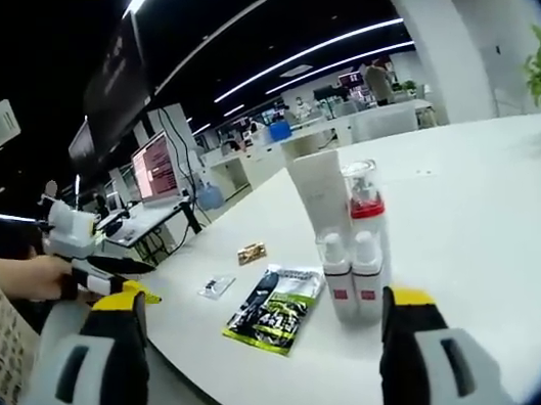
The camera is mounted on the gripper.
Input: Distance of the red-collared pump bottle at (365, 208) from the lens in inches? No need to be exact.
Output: Approximately 8 inches
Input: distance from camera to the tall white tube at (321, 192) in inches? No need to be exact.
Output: Approximately 9 inches
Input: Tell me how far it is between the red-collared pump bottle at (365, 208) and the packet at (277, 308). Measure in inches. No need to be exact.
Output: Approximately 7 inches
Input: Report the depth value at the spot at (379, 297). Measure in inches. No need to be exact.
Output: Approximately 7 inches
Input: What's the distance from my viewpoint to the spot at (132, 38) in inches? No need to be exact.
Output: Approximately 15 inches
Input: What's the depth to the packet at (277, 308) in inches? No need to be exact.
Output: Approximately 11 inches
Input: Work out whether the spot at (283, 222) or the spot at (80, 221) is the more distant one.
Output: The spot at (283, 222)
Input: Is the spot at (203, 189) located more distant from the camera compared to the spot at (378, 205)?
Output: Yes
